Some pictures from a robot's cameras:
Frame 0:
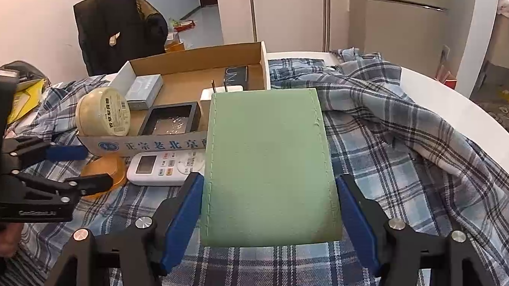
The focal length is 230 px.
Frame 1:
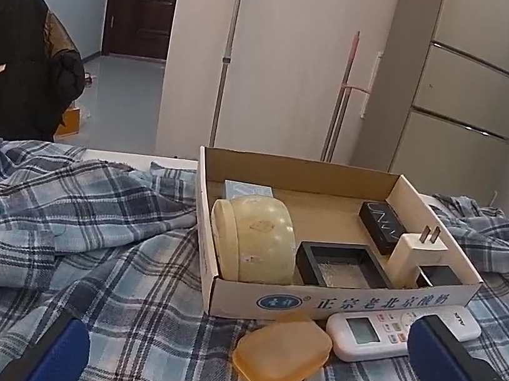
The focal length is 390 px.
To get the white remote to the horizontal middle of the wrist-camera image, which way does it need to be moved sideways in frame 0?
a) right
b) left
a) right
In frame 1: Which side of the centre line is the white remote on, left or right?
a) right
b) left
a) right
